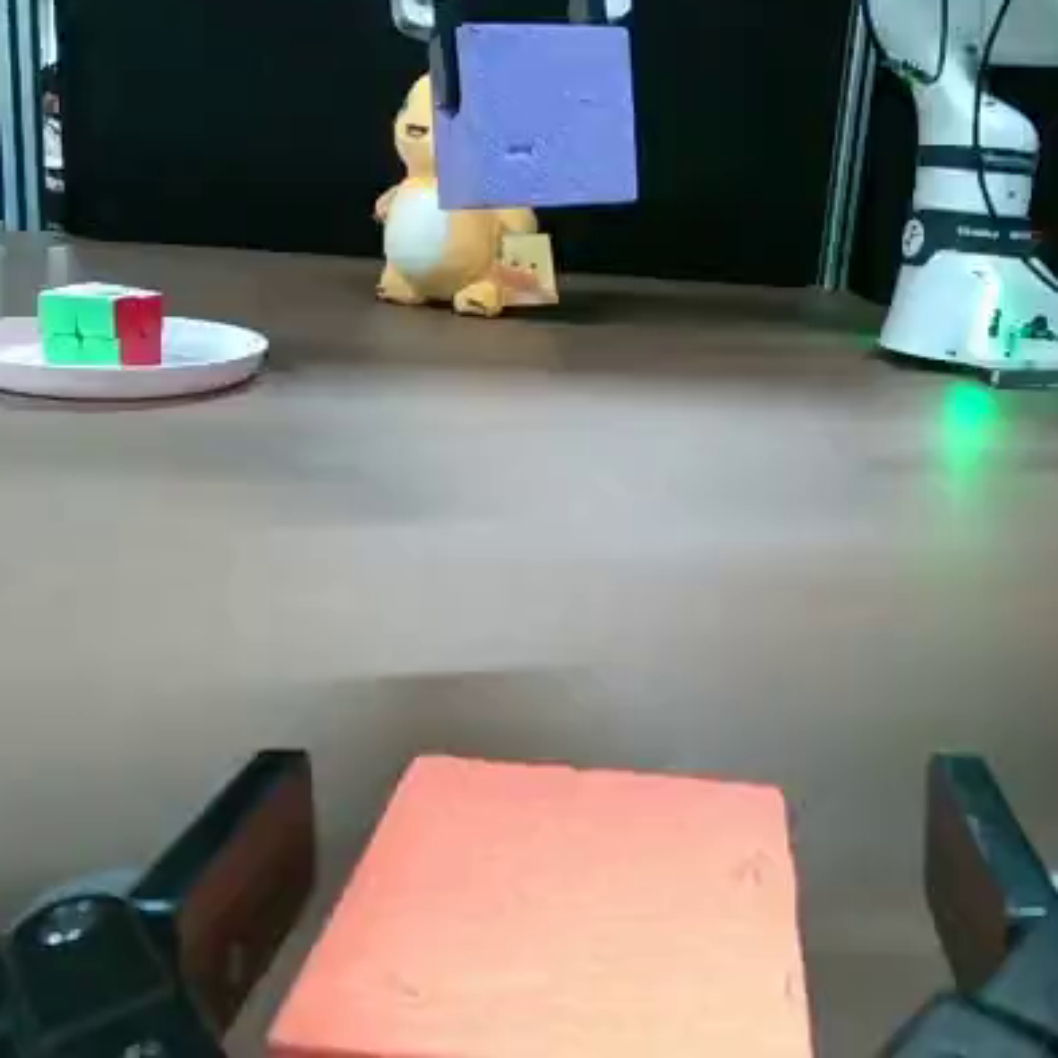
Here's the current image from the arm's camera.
Input: Is the x-value of the orange block located at (530, 911) larger than that of the small coloured cube located at (100, 326) in the image?
Output: yes
Input: Which of the purple block located at (543, 130) or the small coloured cube located at (100, 326) does not have the other one to its left, from the camera's view?
Output: the small coloured cube
Input: If this were one lens of a stereo pair, which would show the smaller disparity between left and right images: the orange block located at (530, 911) or the purple block located at (543, 130)?
Output: the purple block
